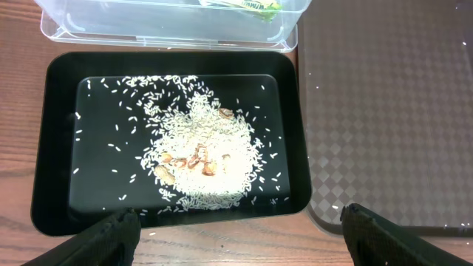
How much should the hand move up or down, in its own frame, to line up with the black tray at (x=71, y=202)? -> It's 0.108 meters down.
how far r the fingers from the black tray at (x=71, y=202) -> About 0.246 meters from the black tray at (x=71, y=202).
